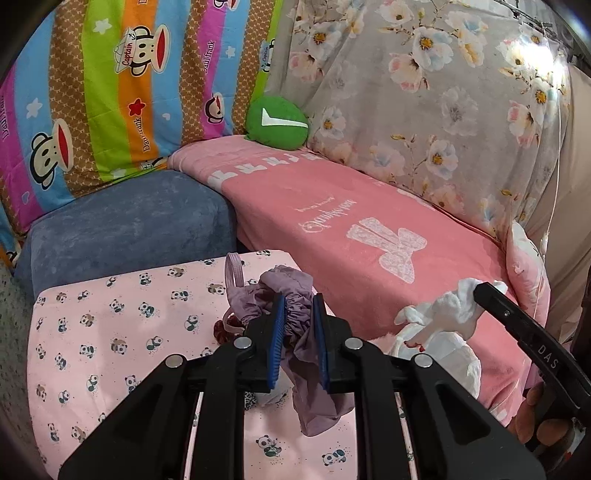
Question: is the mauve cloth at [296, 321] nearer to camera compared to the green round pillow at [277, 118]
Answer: yes

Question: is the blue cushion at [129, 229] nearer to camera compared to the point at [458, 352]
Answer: no

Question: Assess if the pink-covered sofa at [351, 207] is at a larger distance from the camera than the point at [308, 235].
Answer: yes

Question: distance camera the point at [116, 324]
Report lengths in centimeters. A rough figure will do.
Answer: 28 cm

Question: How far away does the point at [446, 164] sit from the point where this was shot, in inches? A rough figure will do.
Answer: 32 in

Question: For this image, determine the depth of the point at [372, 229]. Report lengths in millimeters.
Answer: 641 mm

